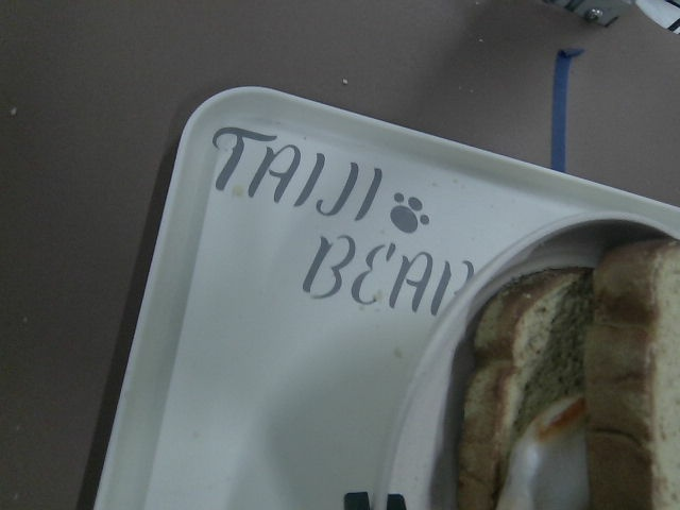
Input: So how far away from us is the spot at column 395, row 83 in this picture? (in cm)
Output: ~26.0 centimeters.
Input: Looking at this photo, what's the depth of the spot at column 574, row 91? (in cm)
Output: ~29.9 centimeters.
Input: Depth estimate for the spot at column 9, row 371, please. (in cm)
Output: ~17.6 centimeters.
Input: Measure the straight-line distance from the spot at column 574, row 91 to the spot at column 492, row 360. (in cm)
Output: ~20.5 centimeters.
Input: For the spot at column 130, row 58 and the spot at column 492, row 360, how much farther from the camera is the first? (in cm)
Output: ~4.4 centimeters.
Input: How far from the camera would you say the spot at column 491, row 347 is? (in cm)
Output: ~17.4 centimeters.
